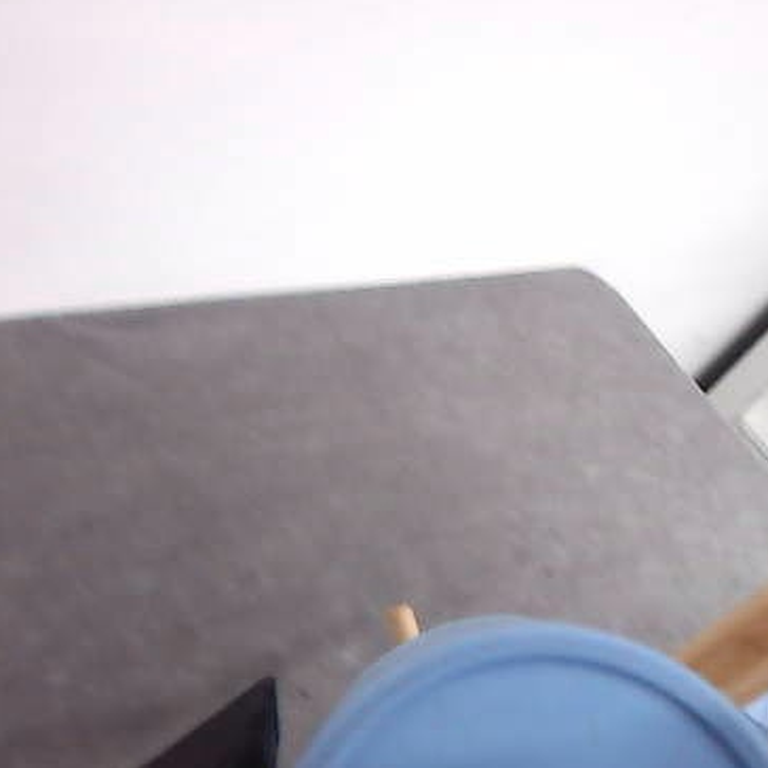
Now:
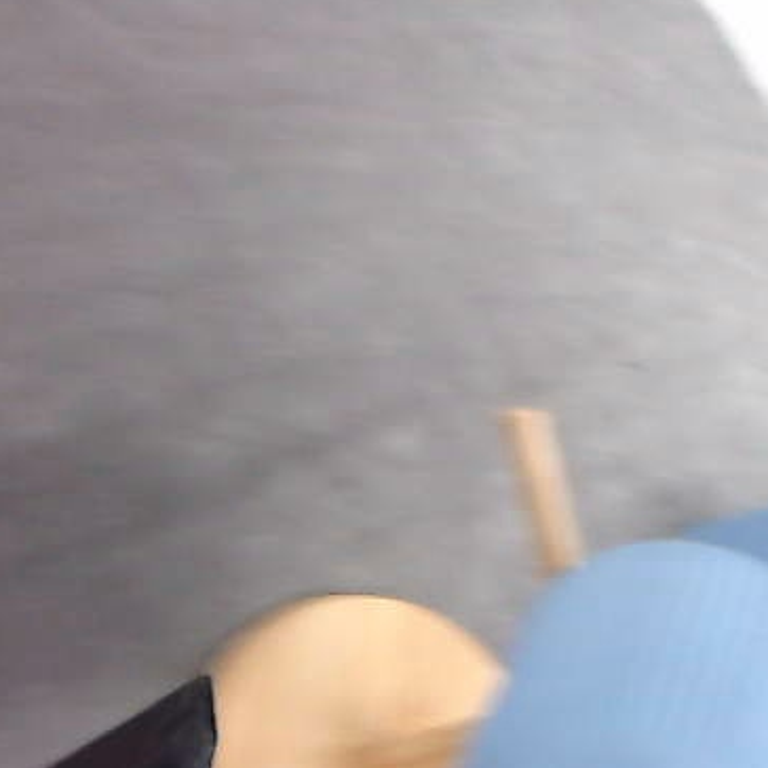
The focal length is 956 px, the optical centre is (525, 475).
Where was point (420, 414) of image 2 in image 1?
[371, 631]
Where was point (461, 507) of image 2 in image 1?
hidden
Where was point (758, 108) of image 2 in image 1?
[655, 354]
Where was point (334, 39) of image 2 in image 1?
[292, 354]
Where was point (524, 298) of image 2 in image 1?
[455, 530]
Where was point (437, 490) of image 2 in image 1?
hidden
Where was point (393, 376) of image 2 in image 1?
[348, 603]
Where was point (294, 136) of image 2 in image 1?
[263, 430]
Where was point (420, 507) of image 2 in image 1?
hidden
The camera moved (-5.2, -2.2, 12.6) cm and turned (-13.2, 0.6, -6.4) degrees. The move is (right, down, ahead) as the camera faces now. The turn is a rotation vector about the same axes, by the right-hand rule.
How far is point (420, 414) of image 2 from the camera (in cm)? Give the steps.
Match in image 1: (371, 631)
Lens distortion: small
With the camera's turn undone = (371, 631) rotated by (13.2, -0.6, 6.4) degrees = (358, 391)
Shift in x = 358 - 420 = -62 px
Pixels from centre = 358 - 525 = -167 px
Depth = (focal length * move right - pixels from centre * move ahead) / shift = (956 * (-5.2) - (-167) * 12.6) / (-62) = (-4971.2 - (-2104.2)) / (-62) = -2867 / (-62) = 46.2 cm
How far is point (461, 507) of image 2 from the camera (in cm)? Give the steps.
Match in image 1: hidden, so can't triangulate
Depth ~ 46.4 cm
